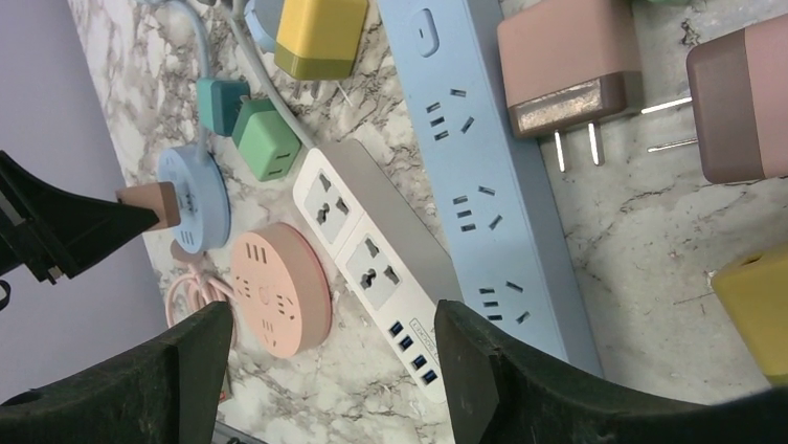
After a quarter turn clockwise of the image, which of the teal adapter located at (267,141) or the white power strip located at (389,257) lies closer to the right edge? the teal adapter
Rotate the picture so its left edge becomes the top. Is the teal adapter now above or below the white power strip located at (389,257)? above
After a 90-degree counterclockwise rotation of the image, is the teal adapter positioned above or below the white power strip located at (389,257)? below
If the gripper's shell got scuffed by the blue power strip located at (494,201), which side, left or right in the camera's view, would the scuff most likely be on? right
